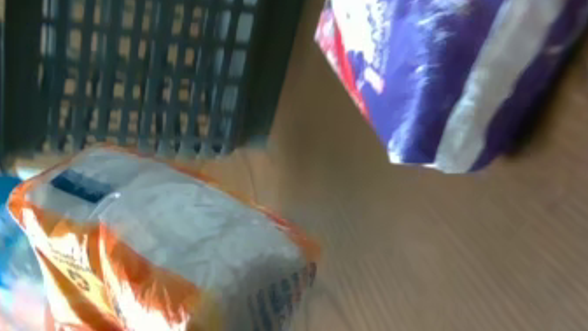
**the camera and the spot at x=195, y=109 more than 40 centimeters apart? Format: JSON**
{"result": true}

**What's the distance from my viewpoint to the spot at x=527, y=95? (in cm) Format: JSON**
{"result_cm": 23.1}

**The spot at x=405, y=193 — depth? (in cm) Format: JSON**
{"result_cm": 32.9}

